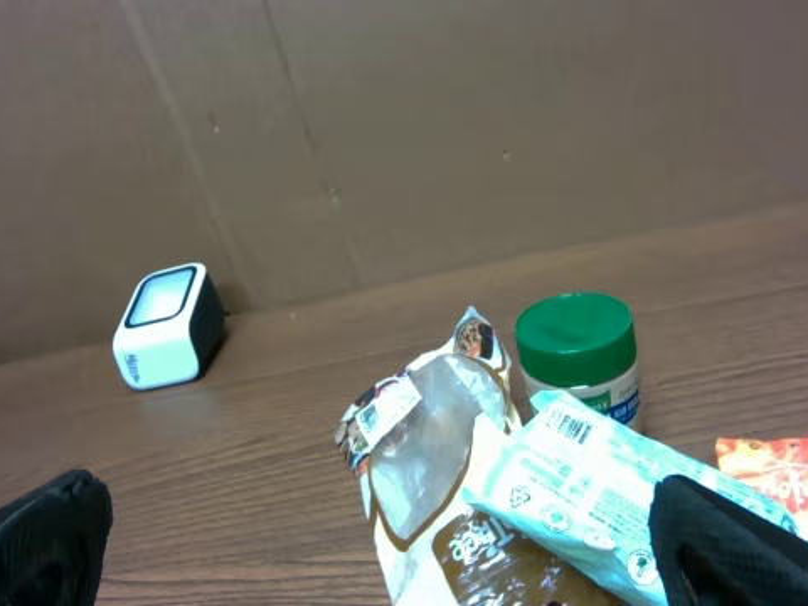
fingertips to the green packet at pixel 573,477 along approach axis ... 12 centimeters
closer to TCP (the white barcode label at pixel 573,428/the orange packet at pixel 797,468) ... The white barcode label
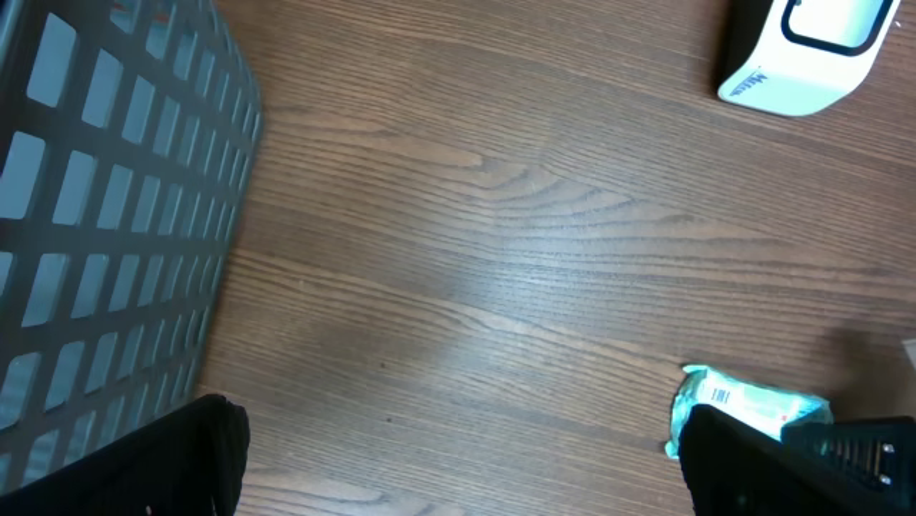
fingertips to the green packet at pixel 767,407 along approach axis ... 22 centimeters
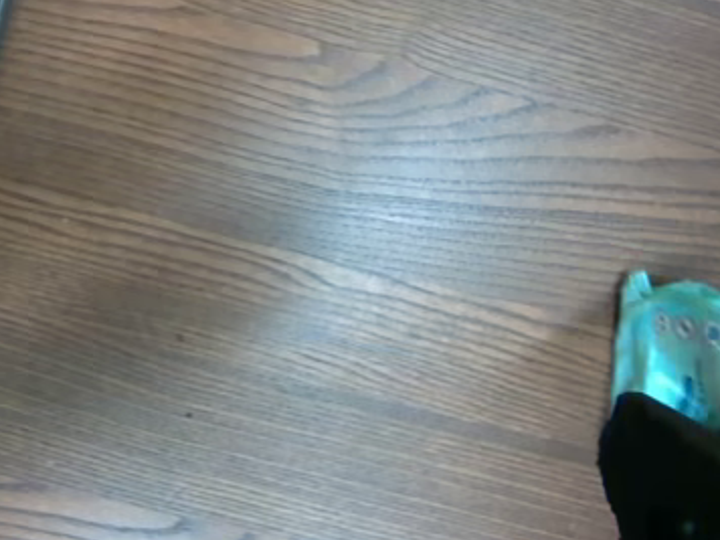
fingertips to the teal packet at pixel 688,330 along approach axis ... 23 centimeters
